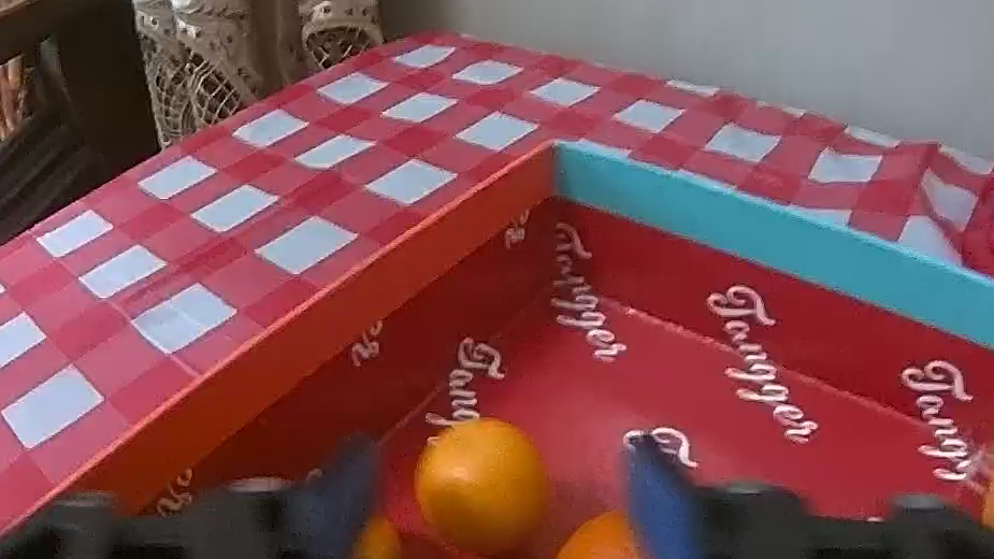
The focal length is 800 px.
Operator: Give the depth of the small orange at pixel <479, 473> relative to the camera.
(1) 2 inches (2) 4 inches (3) 8 inches
Robot: 3
Operator: I'm wondering whether the small orange at pixel <479, 473> is less wide than 2 inches.
(1) No (2) Yes
Robot: 2
